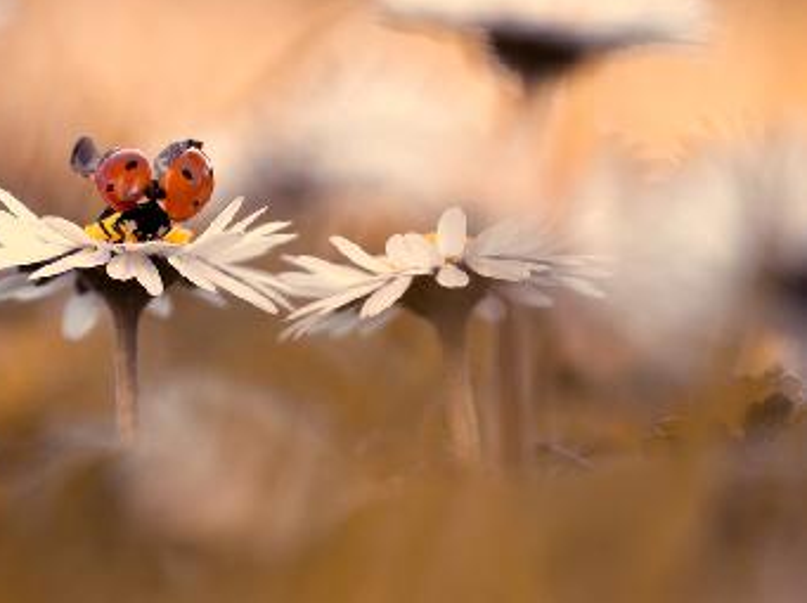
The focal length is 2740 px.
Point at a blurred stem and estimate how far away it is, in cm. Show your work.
Pixel: (517, 393)
Edges: (517, 310), (517, 471)
Apparent span = 471 - 310 = 161 px
Real span: about 1.0 cm
Distance = focal length * real span / apparent span = 2740 * 1.0 / 161 = 17.0 cm
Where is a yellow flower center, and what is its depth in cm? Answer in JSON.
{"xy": [128, 237], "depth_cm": 17.2}
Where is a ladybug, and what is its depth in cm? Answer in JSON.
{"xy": [145, 187], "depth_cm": 17.2}
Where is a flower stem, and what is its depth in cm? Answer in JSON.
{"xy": [126, 360], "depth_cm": 17.6}
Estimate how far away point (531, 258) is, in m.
0.161
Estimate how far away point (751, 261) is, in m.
0.146
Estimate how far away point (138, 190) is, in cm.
17.2
